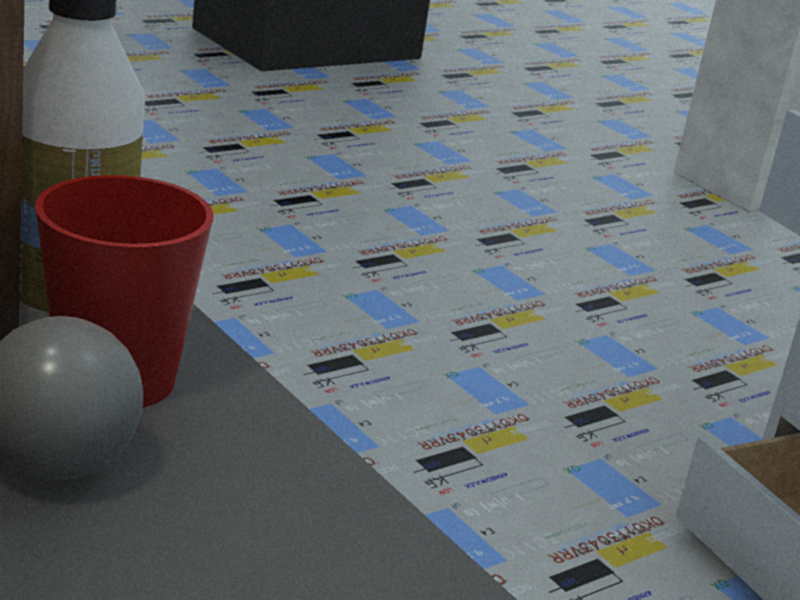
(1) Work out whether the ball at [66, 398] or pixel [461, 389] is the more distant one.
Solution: pixel [461, 389]
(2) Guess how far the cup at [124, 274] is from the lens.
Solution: roughly 0.58 metres
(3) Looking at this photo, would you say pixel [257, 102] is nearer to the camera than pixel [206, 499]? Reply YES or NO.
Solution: NO
